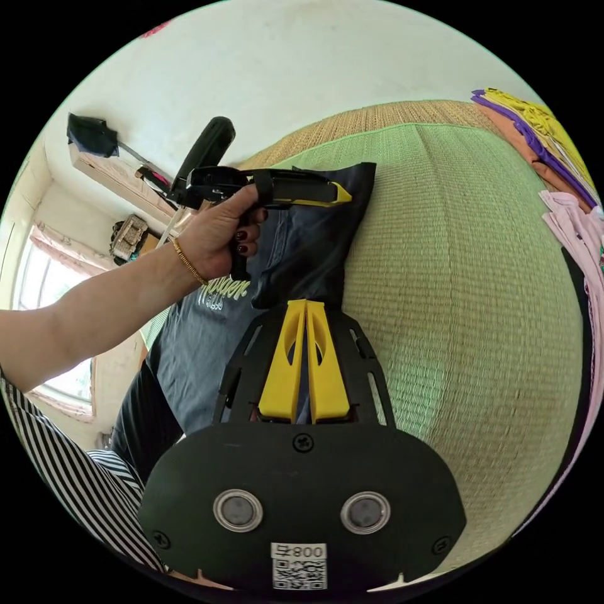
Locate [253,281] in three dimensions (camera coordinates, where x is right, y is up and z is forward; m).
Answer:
(-0.091, 0.045, 0.307)

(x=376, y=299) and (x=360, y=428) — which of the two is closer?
(x=360, y=428)

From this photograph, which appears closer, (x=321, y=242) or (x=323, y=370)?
(x=323, y=370)

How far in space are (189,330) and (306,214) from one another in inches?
15.53

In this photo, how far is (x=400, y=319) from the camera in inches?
6.70

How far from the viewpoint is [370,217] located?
0.746 feet

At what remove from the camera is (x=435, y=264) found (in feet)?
0.529

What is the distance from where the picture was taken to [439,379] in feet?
0.422

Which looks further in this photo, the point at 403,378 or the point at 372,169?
the point at 372,169

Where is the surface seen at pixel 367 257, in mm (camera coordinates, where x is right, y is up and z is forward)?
(80, 63, 213)

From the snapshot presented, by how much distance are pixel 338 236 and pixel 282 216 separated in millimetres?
153

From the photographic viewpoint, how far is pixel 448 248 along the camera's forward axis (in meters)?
0.155

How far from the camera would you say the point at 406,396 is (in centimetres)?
14.2

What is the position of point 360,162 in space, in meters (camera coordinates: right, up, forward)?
(0.113, 0.293, 0.277)

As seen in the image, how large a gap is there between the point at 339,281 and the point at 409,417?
169 millimetres

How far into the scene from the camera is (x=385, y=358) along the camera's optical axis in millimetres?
166

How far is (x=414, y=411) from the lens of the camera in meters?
0.132

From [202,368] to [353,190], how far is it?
0.428 m

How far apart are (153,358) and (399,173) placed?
0.821 m

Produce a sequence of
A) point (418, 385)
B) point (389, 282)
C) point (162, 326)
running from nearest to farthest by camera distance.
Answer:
point (418, 385)
point (389, 282)
point (162, 326)

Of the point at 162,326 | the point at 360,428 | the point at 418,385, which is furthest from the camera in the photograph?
the point at 162,326

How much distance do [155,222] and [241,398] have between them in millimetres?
2840

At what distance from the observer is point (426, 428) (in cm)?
11.9
